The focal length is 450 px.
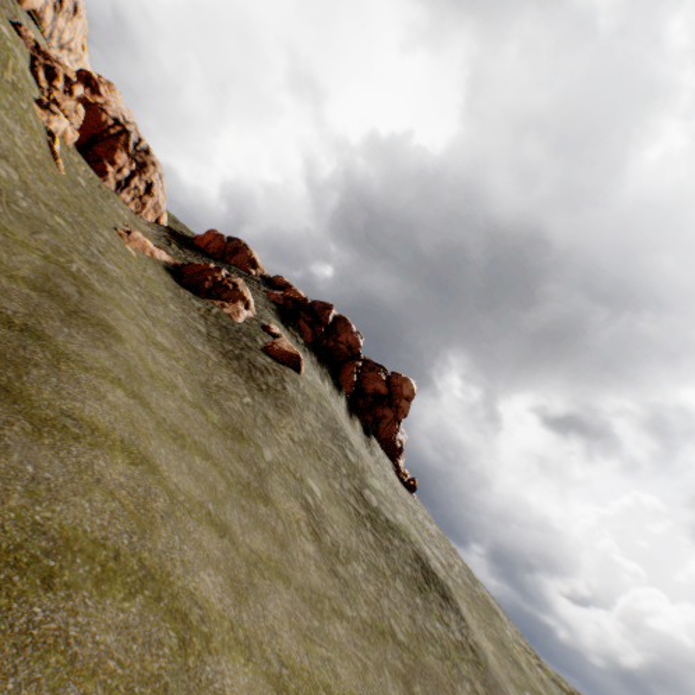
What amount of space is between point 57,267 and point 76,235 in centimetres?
557

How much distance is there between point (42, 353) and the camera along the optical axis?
10.2 m

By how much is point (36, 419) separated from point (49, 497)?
6.23 feet

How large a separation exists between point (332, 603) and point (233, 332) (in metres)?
17.8

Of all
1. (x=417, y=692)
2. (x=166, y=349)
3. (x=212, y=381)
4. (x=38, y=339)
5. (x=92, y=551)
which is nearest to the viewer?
(x=92, y=551)

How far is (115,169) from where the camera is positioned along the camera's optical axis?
3655cm

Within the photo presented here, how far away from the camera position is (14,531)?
5942mm

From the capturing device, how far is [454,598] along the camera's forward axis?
23173 millimetres

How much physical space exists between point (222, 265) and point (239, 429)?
2652 cm

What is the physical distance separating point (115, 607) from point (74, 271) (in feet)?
44.8

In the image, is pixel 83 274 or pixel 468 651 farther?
pixel 468 651

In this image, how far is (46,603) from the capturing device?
18.1 feet

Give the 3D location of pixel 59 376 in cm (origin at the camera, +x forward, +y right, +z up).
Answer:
(984, -631, -65)

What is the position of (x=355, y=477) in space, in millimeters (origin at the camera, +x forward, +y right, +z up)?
(25961, 426, -7721)

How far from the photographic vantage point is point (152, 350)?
16.8 m

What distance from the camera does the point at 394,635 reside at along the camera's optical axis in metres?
16.4

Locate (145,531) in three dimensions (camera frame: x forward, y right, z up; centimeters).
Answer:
(801, -366, -334)

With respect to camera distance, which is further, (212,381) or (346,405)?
(346,405)

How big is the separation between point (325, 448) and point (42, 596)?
20.3m

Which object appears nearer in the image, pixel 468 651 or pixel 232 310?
pixel 468 651

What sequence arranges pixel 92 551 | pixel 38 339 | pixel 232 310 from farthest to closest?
pixel 232 310
pixel 38 339
pixel 92 551

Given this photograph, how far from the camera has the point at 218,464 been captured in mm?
14167

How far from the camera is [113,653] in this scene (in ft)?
19.0
